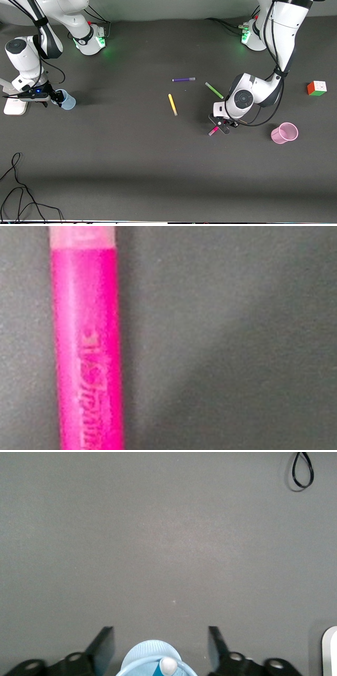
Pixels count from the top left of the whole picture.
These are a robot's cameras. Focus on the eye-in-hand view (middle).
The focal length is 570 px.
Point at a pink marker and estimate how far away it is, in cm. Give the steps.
Position in the image: (87, 368)
Endpoints: (55, 351), (119, 348)
Apparent span = √((119 - 55)² + (351 - 348)²) = 64 px
True span ≈ 1.6 cm
Depth = focal length × true span / apparent span = 570 × 1.6 / 64 = 14.2 cm
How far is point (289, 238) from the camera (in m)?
0.15
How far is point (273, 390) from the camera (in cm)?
15.6
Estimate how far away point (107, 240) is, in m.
0.13
